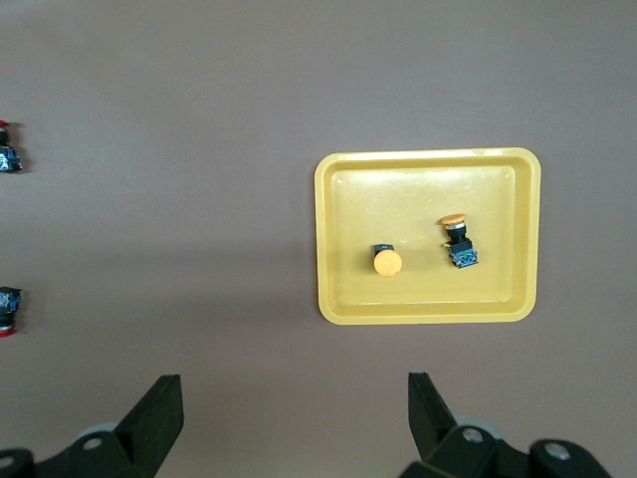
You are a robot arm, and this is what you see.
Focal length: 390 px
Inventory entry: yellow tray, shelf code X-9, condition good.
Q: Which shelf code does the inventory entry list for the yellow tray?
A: The entry lists shelf code X-9 for the yellow tray.
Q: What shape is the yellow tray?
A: It is a rectangle with rounded corners.
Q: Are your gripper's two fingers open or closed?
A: Open
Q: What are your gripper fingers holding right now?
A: Nothing
Q: Where along the depth axis is the yellow tray located at (428, 289), counting from the camera? Round it. Don't use digits.
A: sixty-two centimetres
